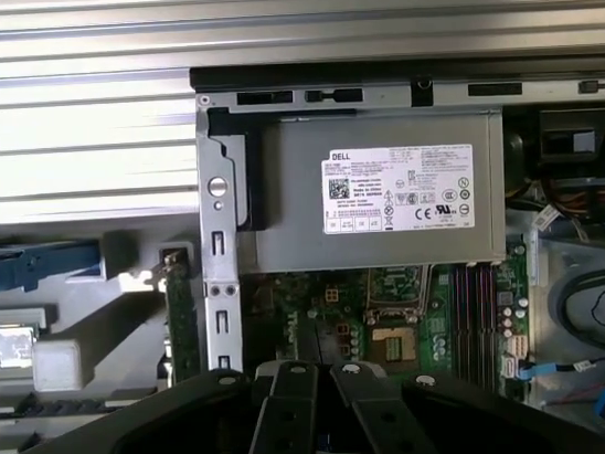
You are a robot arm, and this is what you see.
the ram at (471,319) distance to camera ... 376 millimetres
pixel (84,83) distance to camera ... 361 millimetres
pixel (209,44) distance to camera ... 363 millimetres
